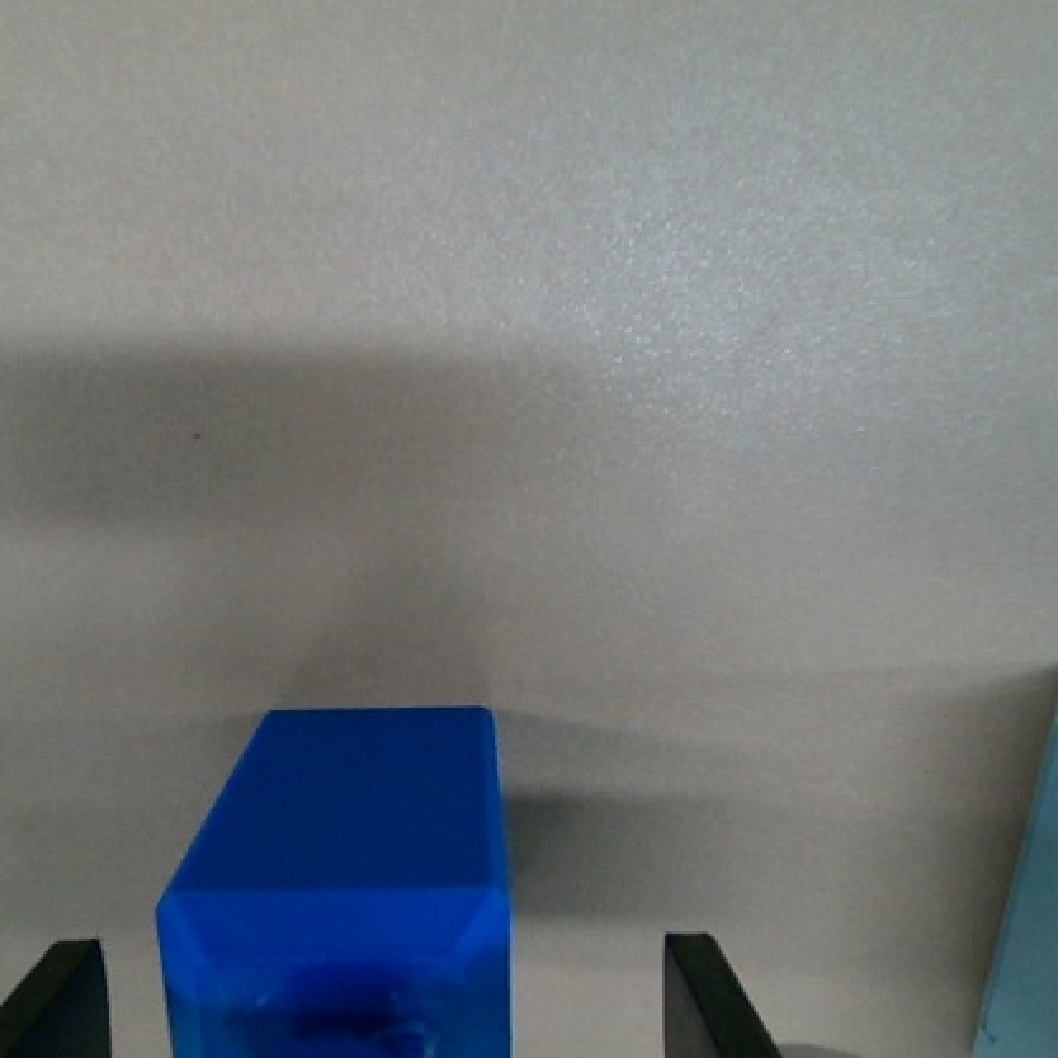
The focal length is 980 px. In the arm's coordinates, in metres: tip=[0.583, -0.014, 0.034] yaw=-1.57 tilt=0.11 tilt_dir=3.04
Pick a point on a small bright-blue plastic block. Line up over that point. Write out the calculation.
Small bright-blue plastic block: pixel (333, 914)
Where the gripper would land: (393, 933)
Error right in the picture ~ -0.005 m
Error up in the picture ~ 0.020 m
Picture right, in the arm's axes = (cos(yaw), sin(yaw)) = (cos(-1.57), sin(-1.57)) = (0.001, -1.000)
Picture up, in the arm's axes = (-sin(yaw), cos(yaw)) = (1.000, 0.001)
Move = error right * picture right + error up * picture up = -0.005 * (0.001, -1.000) + 0.020 * (1.000, 0.001) = (0.020, 0.005) m
Target = tip + move = (0.583, -0.014) + (0.020, 0.005) = (0.603, -0.009) m
Length of the move = sqrt(0.020**2 + 0.005**2) = 0.021 m
Lined up before moving (within 0.02 m)? 0.021 >= 0.02, so no
